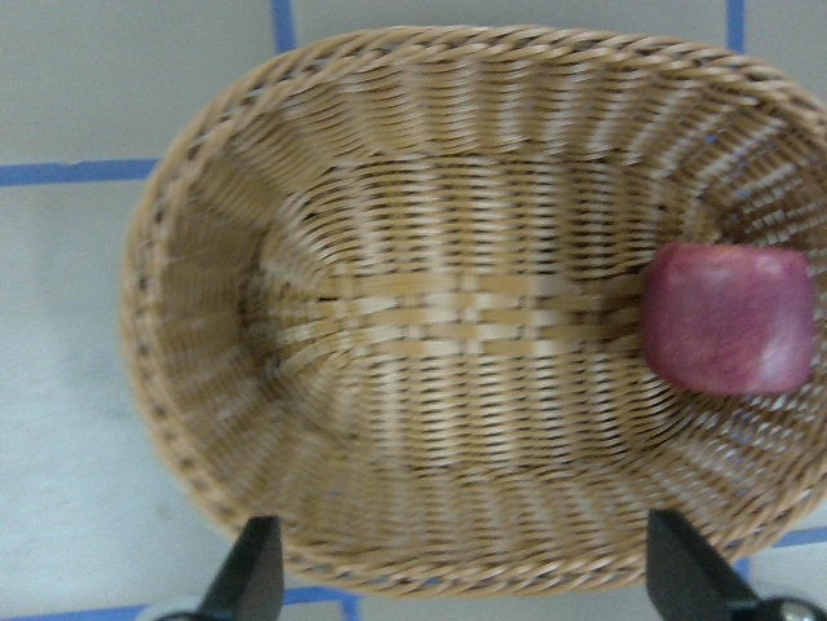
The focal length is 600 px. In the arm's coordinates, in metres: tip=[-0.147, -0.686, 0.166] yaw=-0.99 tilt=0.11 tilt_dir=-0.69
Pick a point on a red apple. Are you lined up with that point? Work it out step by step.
Red apple: at (728, 324)
Going straight down, the gripper lands at: (409, 399)
Offset right in the image ≈ 0.135 m
Offset up in the image ≈ 0.040 m
Image right, in the arm's axes = (cos(yaw), sin(yaw)) = (cos(-0.99), sin(-0.99)) = (0.549, -0.836)
Image up, in the arm's axes = (-sin(yaw), cos(yaw)) = (0.836, 0.549)
Move = offset right × image right + offset up × image up = 0.135 × (0.549, -0.836) + 0.040 × (0.836, 0.549) = (0.108, -0.091) m
Target = tip + move = (-0.147, -0.686) + (0.108, -0.091) = (-0.039, -0.777) m
Length of the move = √(0.108² + (-0.091)²) = 0.141 m
Lined up (within 0.02 m)? 0.141 ≥ 0.02, so no
